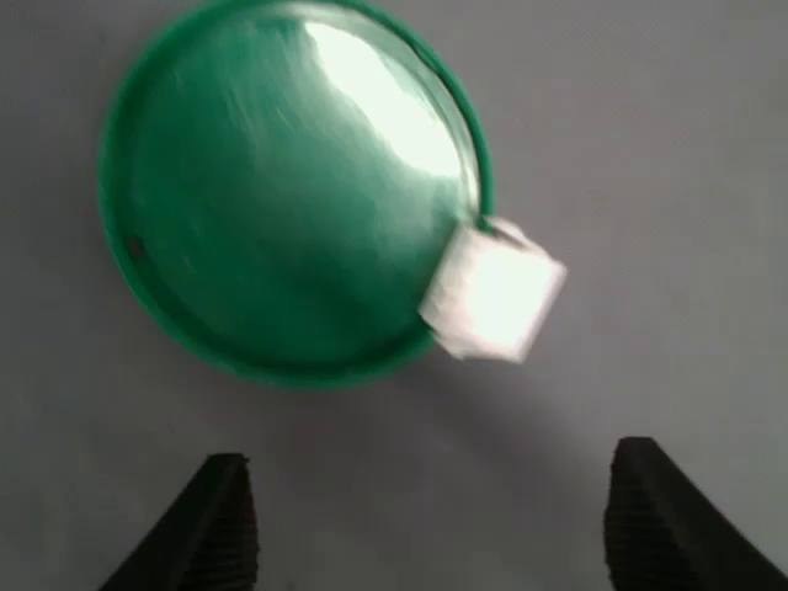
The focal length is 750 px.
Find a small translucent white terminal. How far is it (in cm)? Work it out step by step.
Position in the image: (496, 283)
Endpoints: (459, 357), (521, 232)
Apparent size = √((521 - 459)² + (357 - 232)²) = 140 px
Real size ≈ 3.2 cm
Distance = focal length · real size / apparent size = 750 · 3.2 / 140 = 17.1 cm
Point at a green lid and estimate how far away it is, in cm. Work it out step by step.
Position in the image: (293, 153)
Endpoints: (114, 103), (441, 253)
Apparent size = √((441 - 114)² + (253 - 103)²) = 360 px
Real size ≈ 8.0 cm
Distance = focal length · real size / apparent size = 750 · 8.0 / 360 = 16.7 cm
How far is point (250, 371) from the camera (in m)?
0.179
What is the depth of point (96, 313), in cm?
18.2
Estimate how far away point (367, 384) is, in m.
0.186
